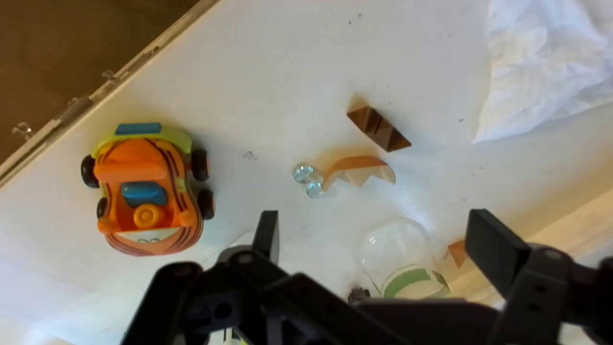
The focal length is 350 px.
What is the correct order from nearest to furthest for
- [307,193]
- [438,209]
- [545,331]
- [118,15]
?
[545,331] → [307,193] → [438,209] → [118,15]

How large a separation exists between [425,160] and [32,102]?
1.464m

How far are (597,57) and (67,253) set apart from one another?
54.8 centimetres

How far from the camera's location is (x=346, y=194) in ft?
1.229

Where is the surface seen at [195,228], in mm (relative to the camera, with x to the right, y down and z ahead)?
(-97, 46, 300)

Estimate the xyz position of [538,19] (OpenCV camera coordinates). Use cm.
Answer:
(19.6, -13.3, 30.1)

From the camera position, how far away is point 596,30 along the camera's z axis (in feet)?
1.039

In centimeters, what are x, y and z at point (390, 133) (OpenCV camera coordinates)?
(7.5, -3.8, 32.4)

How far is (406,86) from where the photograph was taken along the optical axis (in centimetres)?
31.9

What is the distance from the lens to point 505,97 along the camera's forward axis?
34.3cm

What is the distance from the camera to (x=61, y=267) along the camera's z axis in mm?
356

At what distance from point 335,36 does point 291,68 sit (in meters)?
0.044

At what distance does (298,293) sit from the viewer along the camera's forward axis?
0.091 meters

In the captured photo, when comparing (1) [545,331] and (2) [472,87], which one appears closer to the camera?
(1) [545,331]

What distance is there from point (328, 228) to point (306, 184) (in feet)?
0.221

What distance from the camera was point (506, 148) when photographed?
38.2cm

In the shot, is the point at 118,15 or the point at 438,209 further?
the point at 118,15

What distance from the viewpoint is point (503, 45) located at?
0.313 meters

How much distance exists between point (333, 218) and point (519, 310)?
0.307 metres

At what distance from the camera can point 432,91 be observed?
1.071 feet

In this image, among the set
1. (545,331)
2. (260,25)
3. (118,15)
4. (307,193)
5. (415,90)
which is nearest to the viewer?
(545,331)

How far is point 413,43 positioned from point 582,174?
0.297m

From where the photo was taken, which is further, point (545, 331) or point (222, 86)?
point (222, 86)
